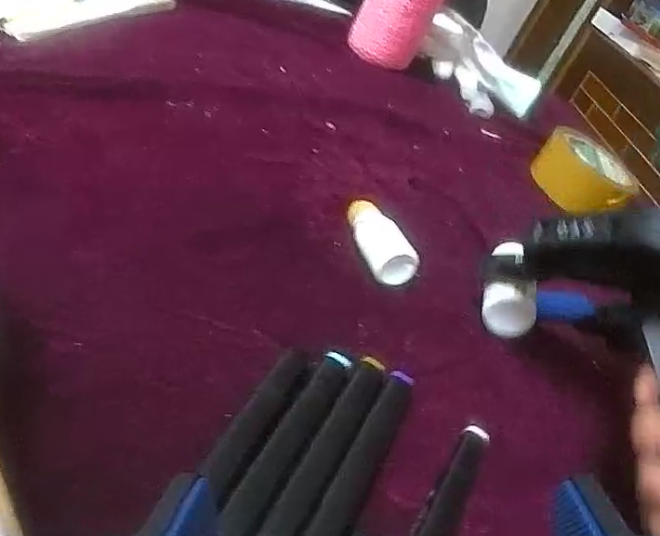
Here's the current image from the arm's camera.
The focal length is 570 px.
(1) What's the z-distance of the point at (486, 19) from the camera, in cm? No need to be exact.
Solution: approximately 190 cm
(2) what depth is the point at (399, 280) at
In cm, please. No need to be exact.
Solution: approximately 33 cm
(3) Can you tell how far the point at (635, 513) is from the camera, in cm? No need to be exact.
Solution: approximately 28 cm
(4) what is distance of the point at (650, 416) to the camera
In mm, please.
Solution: approximately 223 mm
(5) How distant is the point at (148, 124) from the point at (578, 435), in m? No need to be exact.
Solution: approximately 0.35 m
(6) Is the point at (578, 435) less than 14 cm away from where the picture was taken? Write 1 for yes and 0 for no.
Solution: 0
